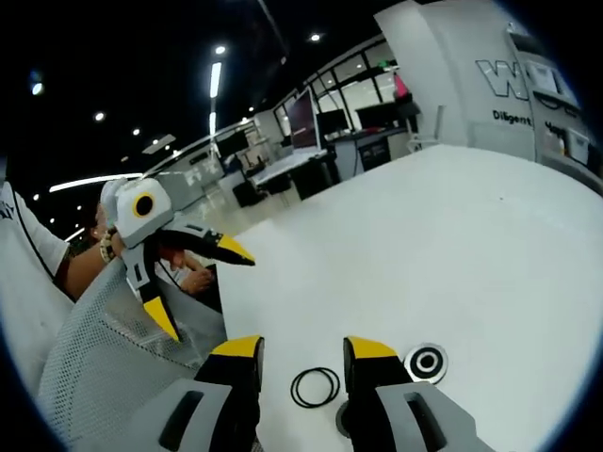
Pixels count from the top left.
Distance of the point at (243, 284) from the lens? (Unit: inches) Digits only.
13.2
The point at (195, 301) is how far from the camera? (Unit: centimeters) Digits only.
26.9
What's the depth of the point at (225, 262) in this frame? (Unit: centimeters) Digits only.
21.7
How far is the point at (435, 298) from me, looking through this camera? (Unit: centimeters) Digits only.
18.7
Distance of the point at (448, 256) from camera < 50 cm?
Yes
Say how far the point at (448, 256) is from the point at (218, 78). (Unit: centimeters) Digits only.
345.8
